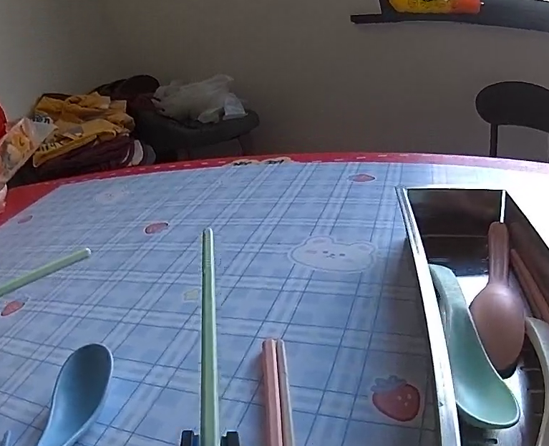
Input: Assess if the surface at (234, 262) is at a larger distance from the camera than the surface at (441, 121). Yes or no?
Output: No.
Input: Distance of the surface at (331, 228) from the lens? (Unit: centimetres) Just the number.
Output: 38
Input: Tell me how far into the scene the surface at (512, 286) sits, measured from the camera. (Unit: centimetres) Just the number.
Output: 27
